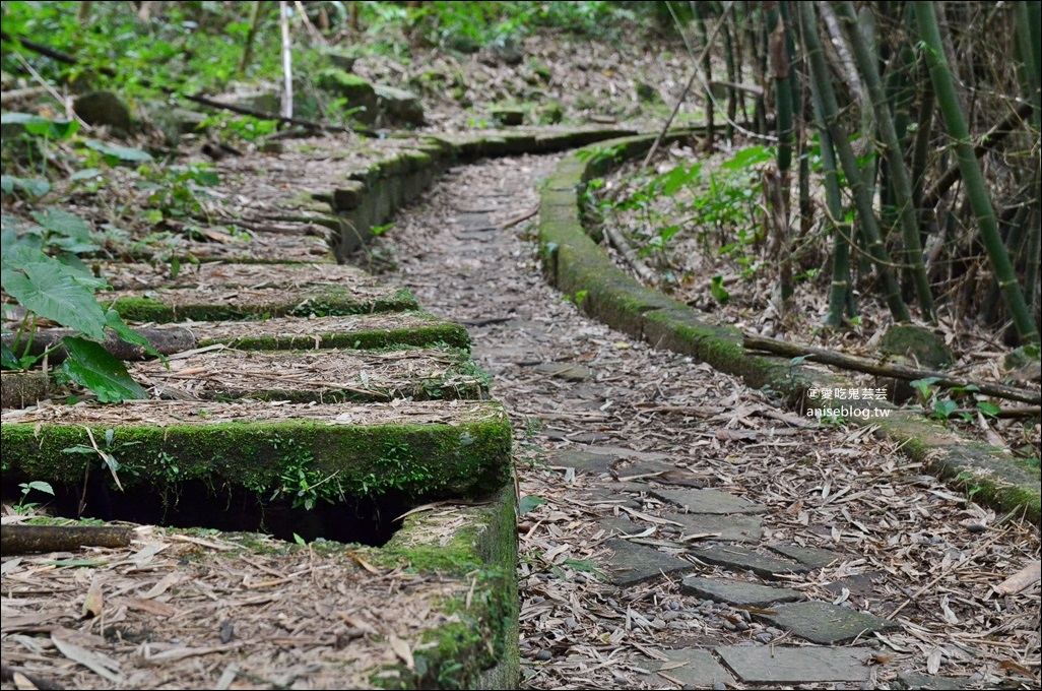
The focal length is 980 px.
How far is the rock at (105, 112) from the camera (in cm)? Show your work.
Edges: (72, 100), (131, 118)
Real size ≈ 32.8 cm
Size in pixels = √((131 - 72)² + (118 - 100)²) = 62 px
Distance from the camera = focal length × real size / size in pixels = 980 × 32.8 / 62 = 518.5 cm
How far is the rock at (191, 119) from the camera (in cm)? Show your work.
Edges: (171, 117), (207, 117)
Real size ≈ 22.8 cm
Size in pixels = 207 - 171 = 36 px
Distance from the camera = focal length × real size / size in pixels = 980 × 22.8 / 36 = 620.7 cm
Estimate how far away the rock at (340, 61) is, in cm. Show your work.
Edges: (323, 53), (354, 64)
Real size ≈ 32.8 cm
Size in pixels = √((354 - 323)² + (64 - 53)²) = 33 px
Distance from the camera = focal length × real size / size in pixels = 980 × 32.8 / 33 = 974.1 cm
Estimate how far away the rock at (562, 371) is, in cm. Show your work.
Edges: (534, 369), (590, 374)
Real size ≈ 21.9 cm
Size in pixels = √((590 - 534)² + (374 - 369)²) = 56 px
Distance from the camera = focal length × real size / size in pixels = 980 × 21.9 / 56 = 383.2 cm
